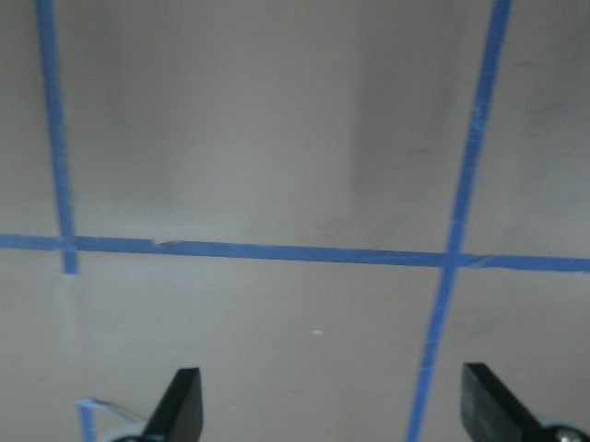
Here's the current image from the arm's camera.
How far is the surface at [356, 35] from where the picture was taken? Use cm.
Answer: ~23.2 cm.
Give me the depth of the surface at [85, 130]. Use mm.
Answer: ~250 mm.
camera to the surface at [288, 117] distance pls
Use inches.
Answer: ~9.7 in.
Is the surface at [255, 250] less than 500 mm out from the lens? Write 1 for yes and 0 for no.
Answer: 1
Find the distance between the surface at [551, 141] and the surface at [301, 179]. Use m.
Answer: ~0.148 m.
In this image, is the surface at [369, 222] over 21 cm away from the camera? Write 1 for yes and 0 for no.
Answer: 1
